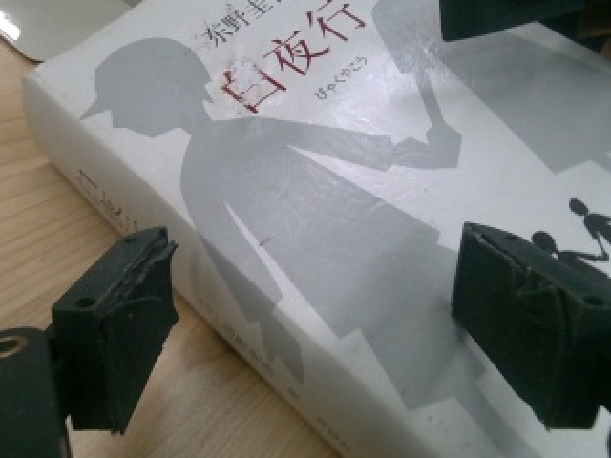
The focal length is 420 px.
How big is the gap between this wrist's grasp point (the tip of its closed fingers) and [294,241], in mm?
13

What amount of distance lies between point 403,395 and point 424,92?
102 millimetres

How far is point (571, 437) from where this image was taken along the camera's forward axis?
88mm

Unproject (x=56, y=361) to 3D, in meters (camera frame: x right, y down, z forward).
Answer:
(-0.038, 0.020, 0.060)

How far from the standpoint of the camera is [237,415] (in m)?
0.120

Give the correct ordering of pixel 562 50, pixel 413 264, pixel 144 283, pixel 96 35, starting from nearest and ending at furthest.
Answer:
pixel 144 283 < pixel 413 264 < pixel 96 35 < pixel 562 50

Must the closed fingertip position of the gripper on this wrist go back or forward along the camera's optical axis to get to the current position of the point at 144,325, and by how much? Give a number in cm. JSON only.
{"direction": "back", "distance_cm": 3.6}

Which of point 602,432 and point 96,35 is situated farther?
point 96,35

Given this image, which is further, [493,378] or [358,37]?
[358,37]

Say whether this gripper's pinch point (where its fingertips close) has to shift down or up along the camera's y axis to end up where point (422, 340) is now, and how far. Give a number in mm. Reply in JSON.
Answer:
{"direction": "down", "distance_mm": 17}

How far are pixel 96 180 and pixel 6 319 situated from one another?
1.96 inches

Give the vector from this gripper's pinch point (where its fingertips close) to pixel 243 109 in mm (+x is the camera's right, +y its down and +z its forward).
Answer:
(-19, -45, 14)

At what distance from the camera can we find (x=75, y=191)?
0.505 feet

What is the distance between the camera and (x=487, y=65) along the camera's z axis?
0.531 feet

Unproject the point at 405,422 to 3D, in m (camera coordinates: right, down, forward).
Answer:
(0.020, 0.040, 0.086)

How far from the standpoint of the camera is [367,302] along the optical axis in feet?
0.319

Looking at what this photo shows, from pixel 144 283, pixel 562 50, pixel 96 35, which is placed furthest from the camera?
pixel 562 50

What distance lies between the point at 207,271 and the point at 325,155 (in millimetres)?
48

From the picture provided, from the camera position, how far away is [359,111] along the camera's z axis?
5.34 inches

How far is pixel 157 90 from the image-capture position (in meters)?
0.128

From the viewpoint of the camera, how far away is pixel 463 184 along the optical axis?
4.92 inches

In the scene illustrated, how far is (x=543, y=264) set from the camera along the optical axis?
0.075m

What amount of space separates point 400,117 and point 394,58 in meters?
0.030

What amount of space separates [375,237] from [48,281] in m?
0.104

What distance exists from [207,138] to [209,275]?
41 mm

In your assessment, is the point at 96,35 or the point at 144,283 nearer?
the point at 144,283

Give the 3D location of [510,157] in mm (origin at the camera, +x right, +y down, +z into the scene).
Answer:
(64, -23, 136)
